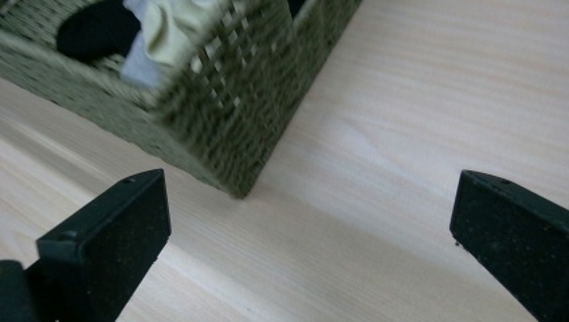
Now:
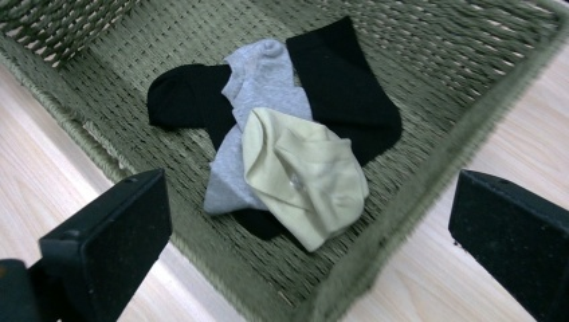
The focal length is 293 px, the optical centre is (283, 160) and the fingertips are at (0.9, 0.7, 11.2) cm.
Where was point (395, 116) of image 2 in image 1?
out of view
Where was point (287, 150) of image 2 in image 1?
[184, 13]
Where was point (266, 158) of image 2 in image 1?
[169, 35]
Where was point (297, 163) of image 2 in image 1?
[197, 21]
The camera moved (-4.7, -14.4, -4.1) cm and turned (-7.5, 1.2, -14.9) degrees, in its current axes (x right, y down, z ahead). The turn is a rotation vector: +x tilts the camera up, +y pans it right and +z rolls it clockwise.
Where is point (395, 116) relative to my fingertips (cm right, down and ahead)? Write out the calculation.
Same point in image 1: out of view, so can't triangulate
Depth ≈ 28.0 cm
Right of the camera = (x - centre x) · depth / focal length = (395 - 283) · 28.0 / 293 = 10.7 cm
Down from the camera = (y - centre y) · depth / focal length = (116 - 160) · 28.0 / 293 = -4.2 cm
Offset = (right, down, depth) - fingertips = (10.7, -4.2, 28.0) - (0.9, 0.7, 11.2) = (9.8, -4.9, 16.8) cm
Between the fingers? no
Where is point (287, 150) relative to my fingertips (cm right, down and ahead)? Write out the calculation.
Same point in image 1: (184, 13)
Lens distortion: small
With the camera's turn undone = (184, 13) rotated by (7.5, -1.2, 14.9) degrees = (219, -64)
Disparity in y = -64 - 150 = -214 px
Pixels from centre = -64 - 160 = -224 px
Depth = (focal length · move down - pixels from centre · move ahead) / disparity = (293 · (-14.4) - (-224) · (-4.1)) / (-214) = (-4219.2 - 918.4) / (-214) = -5137.6 / (-214) = 24.0 cm
Right of the camera = (x - centre x) · depth / focal length = (287 - 283) · 24.0 / 293 = 0.3 cm
Down from the camera = (y - centre y) · depth / focal length = (150 - 160) · 24.0 / 293 = -0.8 cm
Offset = (right, down, depth) - fingertips = (0.3, -0.8, 24.0) - (0.9, 0.7, 11.2) = (-0.6, -1.5, 12.8) cm
Between the fingers? no
